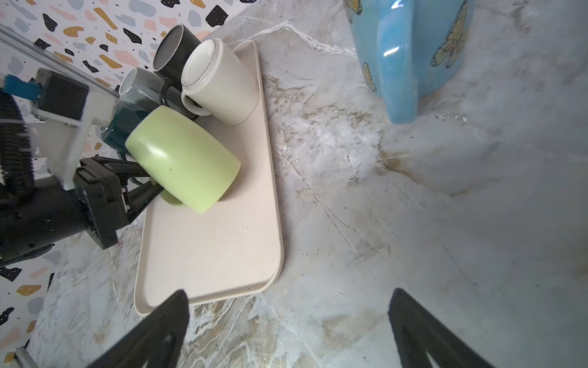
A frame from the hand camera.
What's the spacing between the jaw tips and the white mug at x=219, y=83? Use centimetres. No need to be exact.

26 cm

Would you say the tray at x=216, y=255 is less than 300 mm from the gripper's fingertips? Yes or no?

yes

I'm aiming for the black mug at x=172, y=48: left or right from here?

left

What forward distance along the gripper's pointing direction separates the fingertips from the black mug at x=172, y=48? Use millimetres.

284 mm

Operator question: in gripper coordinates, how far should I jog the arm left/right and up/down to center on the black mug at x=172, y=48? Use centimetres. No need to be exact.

17 cm left and 12 cm up

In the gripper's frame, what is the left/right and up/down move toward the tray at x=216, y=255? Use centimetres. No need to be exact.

10 cm left and 11 cm down

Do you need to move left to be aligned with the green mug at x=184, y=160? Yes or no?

yes

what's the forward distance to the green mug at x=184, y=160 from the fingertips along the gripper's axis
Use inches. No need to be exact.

6 in

